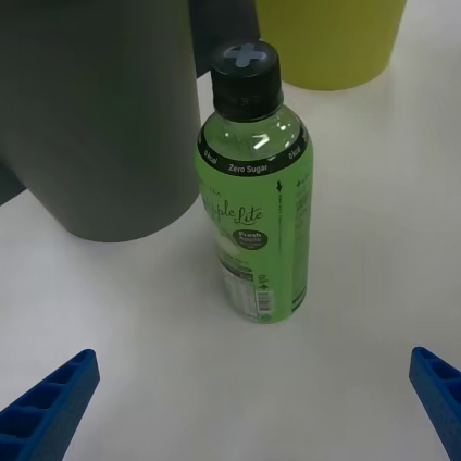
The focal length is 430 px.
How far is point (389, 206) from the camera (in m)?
0.39
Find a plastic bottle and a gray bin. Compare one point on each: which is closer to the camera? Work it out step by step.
Plastic bottle: pixel (257, 215), depth ≈ 22.0 cm
Gray bin: pixel (89, 74), depth ≈ 24.9 cm
Depths: 22.0 < 24.9
Answer: plastic bottle
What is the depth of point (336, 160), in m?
0.43
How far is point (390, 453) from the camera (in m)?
0.28
